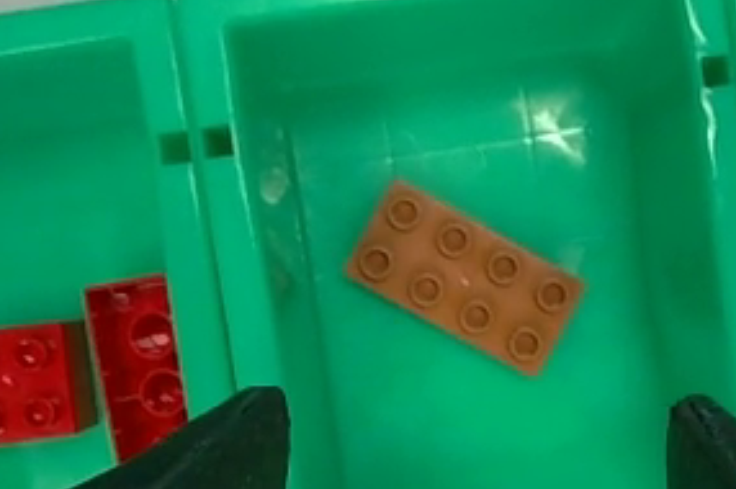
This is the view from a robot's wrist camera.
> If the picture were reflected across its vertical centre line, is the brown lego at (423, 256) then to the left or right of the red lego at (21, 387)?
left
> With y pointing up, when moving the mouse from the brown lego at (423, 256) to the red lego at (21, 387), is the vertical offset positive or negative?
negative
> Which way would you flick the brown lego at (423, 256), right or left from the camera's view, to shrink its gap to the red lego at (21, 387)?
left
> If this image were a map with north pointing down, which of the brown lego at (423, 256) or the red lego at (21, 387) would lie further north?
the red lego
